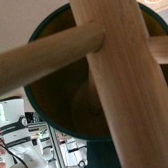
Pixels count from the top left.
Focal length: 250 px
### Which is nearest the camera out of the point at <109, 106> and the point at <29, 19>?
the point at <109, 106>

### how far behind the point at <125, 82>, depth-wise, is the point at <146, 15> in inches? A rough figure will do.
2 in

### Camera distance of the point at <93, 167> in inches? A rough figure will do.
5 in

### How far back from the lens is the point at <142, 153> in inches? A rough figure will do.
3 in

